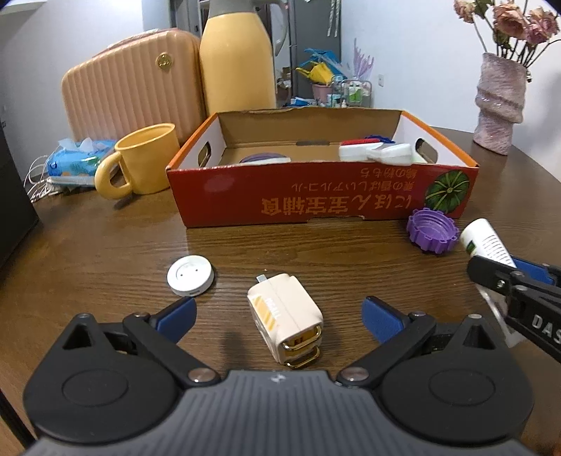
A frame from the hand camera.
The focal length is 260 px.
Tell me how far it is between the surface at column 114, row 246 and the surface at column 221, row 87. 32.2 cm.
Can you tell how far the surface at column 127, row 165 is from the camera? 30.7 cm.
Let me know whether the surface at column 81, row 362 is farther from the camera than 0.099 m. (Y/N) N.
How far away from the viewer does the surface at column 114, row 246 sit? 25.6 cm.
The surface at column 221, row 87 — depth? 40.4 cm.
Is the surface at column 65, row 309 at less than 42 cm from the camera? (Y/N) Y.
